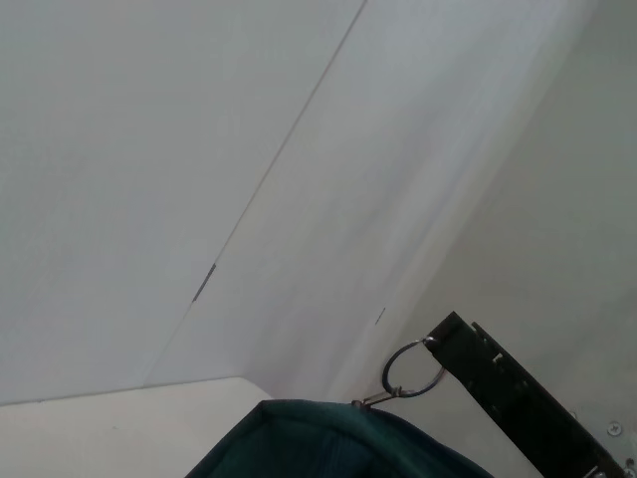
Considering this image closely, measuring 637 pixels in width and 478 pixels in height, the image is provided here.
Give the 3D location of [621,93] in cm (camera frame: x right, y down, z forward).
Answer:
(71.9, -34.6, 142.5)

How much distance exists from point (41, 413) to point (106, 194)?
17.9cm

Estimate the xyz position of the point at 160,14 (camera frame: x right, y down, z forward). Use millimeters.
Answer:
(-91, -137, 368)

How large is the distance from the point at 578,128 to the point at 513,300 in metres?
0.433

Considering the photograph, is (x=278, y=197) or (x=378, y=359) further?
(x=378, y=359)

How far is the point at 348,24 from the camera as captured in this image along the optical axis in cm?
55.0

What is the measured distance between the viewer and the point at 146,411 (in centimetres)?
55.0

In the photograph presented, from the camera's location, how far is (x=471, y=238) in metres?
1.465

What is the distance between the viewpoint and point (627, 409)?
1.306 m

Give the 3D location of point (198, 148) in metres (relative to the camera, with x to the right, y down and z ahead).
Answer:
(-0.087, -0.071, 0.462)

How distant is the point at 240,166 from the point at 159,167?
9.8 cm

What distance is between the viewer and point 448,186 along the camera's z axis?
113.0 centimetres

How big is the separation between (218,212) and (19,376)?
0.653 ft

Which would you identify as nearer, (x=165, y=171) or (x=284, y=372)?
(x=165, y=171)

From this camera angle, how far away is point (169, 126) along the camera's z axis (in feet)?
1.390

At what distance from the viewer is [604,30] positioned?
146.2 cm

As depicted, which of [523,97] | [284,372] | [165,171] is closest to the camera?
[165,171]

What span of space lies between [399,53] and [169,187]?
0.335m

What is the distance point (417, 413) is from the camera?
56.36 inches

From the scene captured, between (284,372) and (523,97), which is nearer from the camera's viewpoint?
(284,372)

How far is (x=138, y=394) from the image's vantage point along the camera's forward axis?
22.39 inches

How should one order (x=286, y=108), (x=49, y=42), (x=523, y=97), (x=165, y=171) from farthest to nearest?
(x=523, y=97) → (x=286, y=108) → (x=165, y=171) → (x=49, y=42)

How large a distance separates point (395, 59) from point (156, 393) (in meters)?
0.430
